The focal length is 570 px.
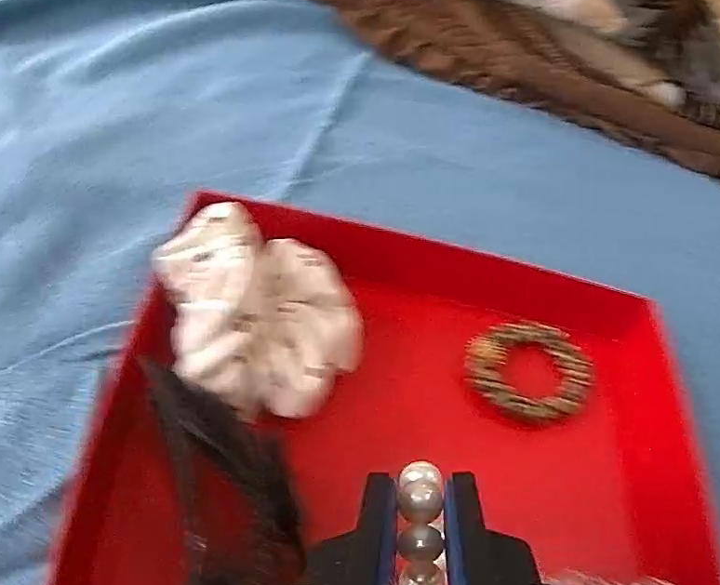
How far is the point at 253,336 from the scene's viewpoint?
196 millimetres

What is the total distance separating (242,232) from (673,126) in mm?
436

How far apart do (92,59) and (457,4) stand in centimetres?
30.0

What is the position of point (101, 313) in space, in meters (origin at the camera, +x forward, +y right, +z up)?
(0.233, -0.114, -0.007)

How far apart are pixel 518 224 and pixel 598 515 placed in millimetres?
190

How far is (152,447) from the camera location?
0.195m

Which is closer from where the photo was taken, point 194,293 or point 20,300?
point 194,293

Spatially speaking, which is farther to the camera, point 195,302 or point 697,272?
point 697,272

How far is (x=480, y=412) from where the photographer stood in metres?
0.238

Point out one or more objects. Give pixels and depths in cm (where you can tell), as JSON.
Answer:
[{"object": "pearl bracelet", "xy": [420, 561]}, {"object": "brown beaded bracelet", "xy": [529, 375]}, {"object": "white scrunchie", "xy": [264, 310], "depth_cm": 20.1}, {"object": "red tray", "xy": [650, 463], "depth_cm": 23.0}, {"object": "dark hair clip", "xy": [232, 482], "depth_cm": 16.5}]

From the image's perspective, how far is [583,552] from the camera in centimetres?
20.1

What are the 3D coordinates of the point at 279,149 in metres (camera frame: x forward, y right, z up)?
(0.342, -0.050, 0.088)

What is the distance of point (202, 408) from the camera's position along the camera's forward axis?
175mm

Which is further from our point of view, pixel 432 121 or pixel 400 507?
pixel 432 121

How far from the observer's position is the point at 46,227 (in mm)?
258

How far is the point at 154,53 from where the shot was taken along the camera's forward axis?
1.285 ft

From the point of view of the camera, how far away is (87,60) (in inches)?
14.71

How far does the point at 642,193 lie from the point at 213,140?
12.85 inches
